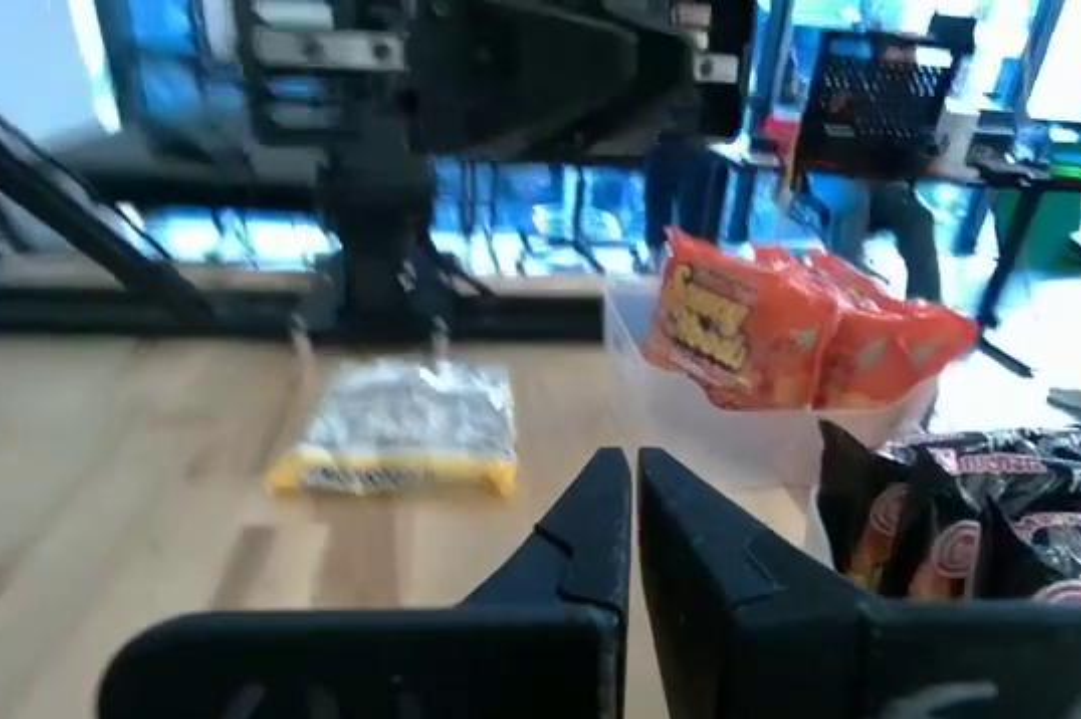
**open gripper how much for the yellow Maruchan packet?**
about 11.9 centimetres

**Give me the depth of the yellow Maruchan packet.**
about 37.5 centimetres

